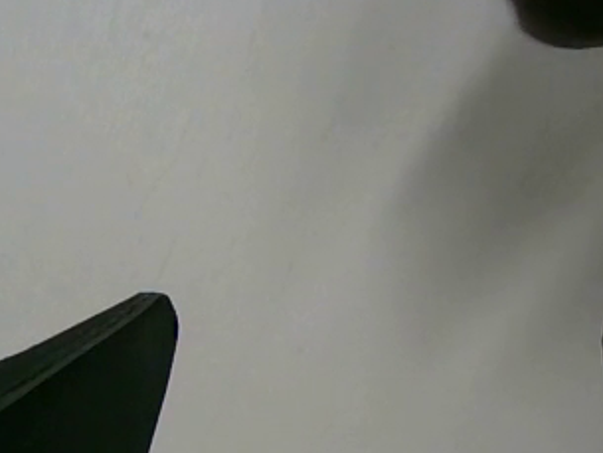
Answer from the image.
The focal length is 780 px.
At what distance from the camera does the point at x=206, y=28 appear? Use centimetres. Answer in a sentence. From where the picture was taken, the point at x=206, y=28 is about 23.6 cm away.
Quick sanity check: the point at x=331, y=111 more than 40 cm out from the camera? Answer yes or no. no
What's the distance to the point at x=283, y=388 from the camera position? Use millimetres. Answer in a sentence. Looking through the camera, the point at x=283, y=388 is about 311 mm away.
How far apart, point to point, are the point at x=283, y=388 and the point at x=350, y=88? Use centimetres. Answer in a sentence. The point at x=283, y=388 and the point at x=350, y=88 sit about 13.4 cm from each other.
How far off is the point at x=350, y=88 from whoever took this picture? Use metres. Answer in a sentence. The estimated depth of the point at x=350, y=88 from the camera is 0.231 m.
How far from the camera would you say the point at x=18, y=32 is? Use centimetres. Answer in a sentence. The camera sees the point at x=18, y=32 at a depth of 25.8 cm.
